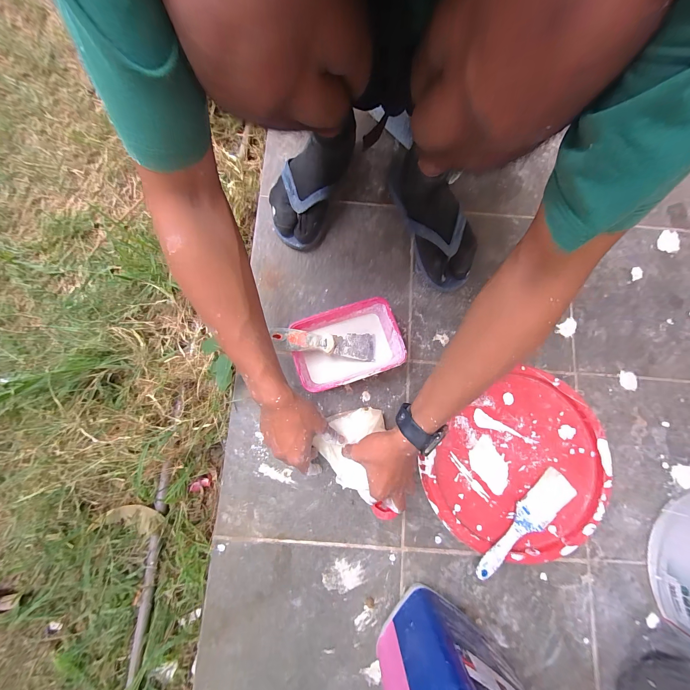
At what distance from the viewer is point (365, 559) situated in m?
0.455

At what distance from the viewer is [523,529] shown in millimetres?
445

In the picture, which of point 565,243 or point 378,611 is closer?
point 565,243

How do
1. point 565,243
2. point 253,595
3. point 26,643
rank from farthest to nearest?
point 26,643 → point 253,595 → point 565,243

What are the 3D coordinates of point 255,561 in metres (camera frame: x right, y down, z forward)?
(-0.136, 0.331, 0.446)

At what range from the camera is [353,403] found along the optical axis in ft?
1.627

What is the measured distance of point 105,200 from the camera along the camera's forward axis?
2.003ft

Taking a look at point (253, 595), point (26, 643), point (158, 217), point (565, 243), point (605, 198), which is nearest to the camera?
point (605, 198)

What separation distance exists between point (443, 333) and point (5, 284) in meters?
0.857

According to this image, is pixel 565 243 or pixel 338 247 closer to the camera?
pixel 565 243

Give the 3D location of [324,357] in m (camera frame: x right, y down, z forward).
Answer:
(-0.034, 0.022, 0.497)

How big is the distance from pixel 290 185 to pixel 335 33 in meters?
0.306

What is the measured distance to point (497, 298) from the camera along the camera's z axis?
11.15 inches

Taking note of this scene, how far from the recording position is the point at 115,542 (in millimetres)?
491

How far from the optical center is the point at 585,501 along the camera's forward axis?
18.45 inches

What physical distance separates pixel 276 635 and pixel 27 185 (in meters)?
0.971

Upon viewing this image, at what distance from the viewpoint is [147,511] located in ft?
1.638

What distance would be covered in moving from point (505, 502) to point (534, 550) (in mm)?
75

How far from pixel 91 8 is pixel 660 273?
839 millimetres

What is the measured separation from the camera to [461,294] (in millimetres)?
535

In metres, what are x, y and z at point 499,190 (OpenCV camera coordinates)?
(0.304, -0.303, 0.574)

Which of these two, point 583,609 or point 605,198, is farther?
point 583,609

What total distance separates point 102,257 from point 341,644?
79.8cm
